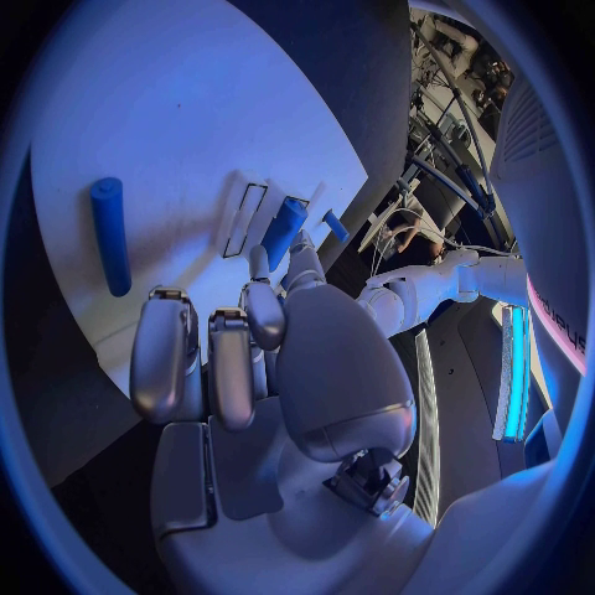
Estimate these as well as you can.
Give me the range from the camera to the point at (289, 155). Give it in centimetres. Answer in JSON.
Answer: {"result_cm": 11.4}
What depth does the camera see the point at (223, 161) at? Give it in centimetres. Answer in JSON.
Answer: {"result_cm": 8.1}
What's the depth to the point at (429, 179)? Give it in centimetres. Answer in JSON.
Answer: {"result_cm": 94.9}
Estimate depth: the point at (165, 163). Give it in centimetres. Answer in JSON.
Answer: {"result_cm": 5.6}
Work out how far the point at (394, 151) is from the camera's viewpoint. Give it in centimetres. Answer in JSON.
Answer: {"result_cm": 27.9}
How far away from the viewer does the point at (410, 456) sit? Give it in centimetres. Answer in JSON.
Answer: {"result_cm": 117.0}
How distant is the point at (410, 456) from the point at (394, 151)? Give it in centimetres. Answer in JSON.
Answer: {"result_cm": 208.7}
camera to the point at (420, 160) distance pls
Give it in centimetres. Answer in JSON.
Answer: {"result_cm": 42.1}
